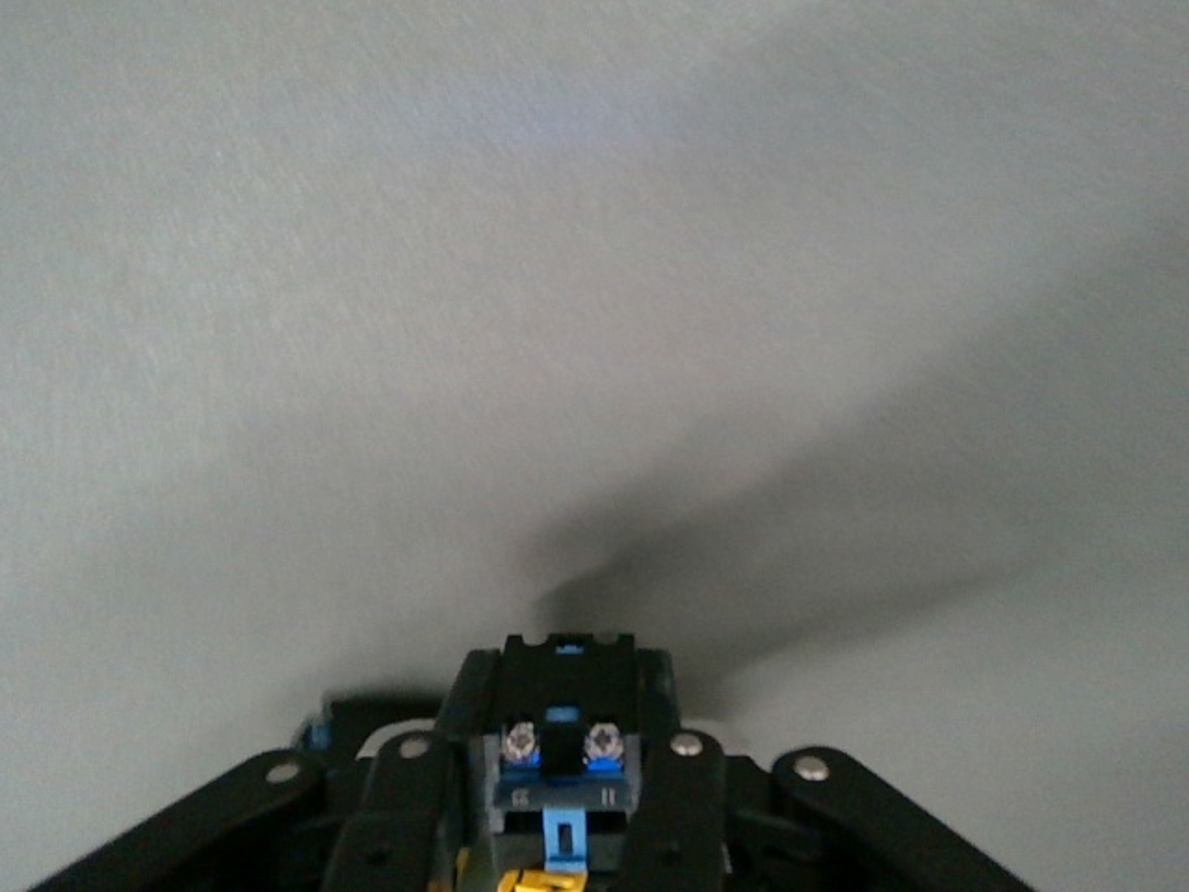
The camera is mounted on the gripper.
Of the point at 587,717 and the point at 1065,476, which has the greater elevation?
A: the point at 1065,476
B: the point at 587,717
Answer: B: the point at 587,717
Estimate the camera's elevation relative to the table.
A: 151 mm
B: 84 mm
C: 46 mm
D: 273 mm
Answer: A: 151 mm
